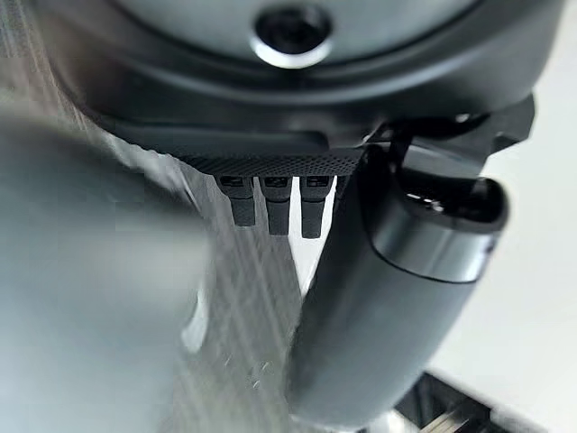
Checking: how far is the surface at <52, 382> from my camera right now? In cm, please. Leave out the unit. Answer: 12.1
How far back from the lens is the surface at <64, 199>? In cm, please. Leave out the unit. Answer: 12.6
How much distance lies between the surface at <64, 199> and the surface at <52, 382>, point to point? In cm, please. Leave out the unit. Answer: 8.2
i need the depth for the surface at <15, 142>
In cm, please. Leave out the unit. Answer: 12.1
Which of the surface at <334, 91> and the surface at <30, 395> is the camera farther from? Answer: surface at <30, 395>
which one closer to camera, the surface at <106, 286> or the surface at <31, 34>? Answer: surface at <106, 286>
